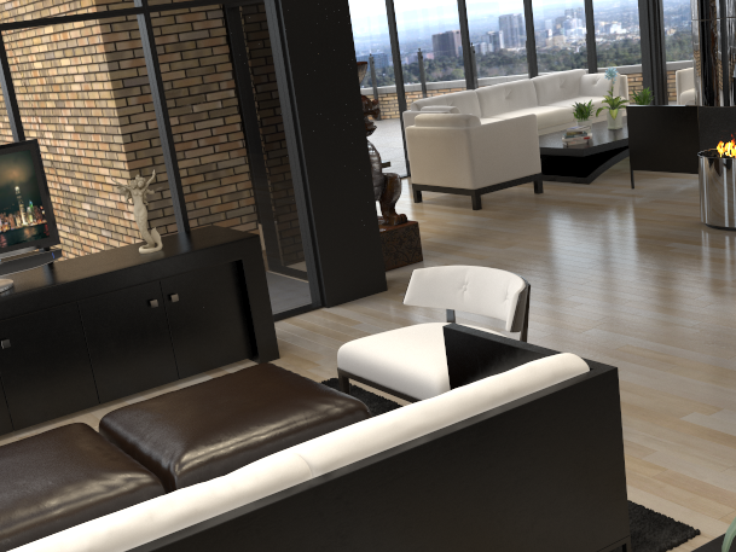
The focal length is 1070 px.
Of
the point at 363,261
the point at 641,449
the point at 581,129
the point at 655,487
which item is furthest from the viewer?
the point at 581,129

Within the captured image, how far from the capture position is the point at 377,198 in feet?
26.5

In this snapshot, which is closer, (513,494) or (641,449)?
(513,494)

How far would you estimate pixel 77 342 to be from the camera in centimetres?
561

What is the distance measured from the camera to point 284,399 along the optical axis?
13.3 ft

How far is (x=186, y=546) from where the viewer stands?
2.44 m

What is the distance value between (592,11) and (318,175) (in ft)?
25.0

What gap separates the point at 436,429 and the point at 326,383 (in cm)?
276

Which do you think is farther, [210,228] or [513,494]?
[210,228]

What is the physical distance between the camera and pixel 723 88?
7.43 m

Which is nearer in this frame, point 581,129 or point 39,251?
point 39,251

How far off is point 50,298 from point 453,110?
670 centimetres

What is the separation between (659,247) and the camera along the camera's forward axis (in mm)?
7515

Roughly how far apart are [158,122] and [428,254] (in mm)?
2625

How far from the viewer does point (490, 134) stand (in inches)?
382

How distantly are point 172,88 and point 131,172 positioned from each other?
56 centimetres

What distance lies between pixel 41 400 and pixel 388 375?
2.08m

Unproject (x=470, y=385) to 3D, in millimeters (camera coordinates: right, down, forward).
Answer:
(290, 311, 3001)

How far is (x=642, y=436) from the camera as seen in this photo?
4433mm

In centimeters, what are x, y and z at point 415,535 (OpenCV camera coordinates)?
(13, 69, 280)

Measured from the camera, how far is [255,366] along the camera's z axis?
455cm

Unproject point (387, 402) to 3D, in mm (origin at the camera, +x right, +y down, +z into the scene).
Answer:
(95, 622, 5192)

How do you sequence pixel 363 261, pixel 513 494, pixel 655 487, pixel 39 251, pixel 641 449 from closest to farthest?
pixel 513 494 < pixel 655 487 < pixel 641 449 < pixel 39 251 < pixel 363 261
